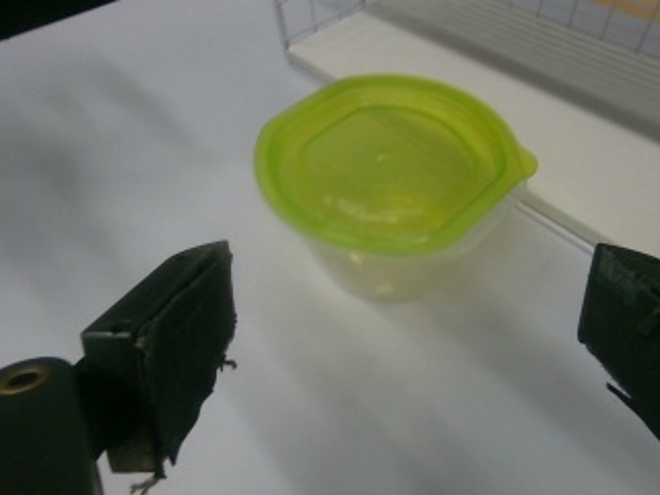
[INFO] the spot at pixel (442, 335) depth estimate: 0.196 meters
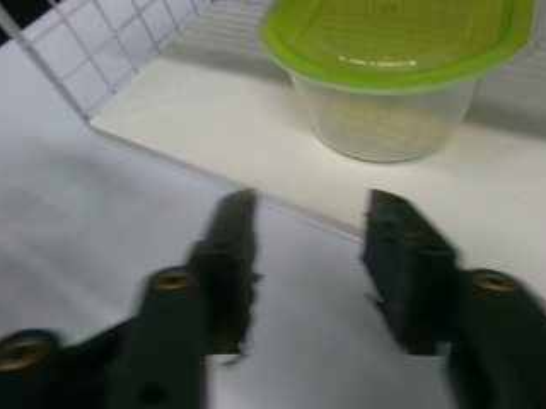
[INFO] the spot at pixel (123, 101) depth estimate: 0.257 meters
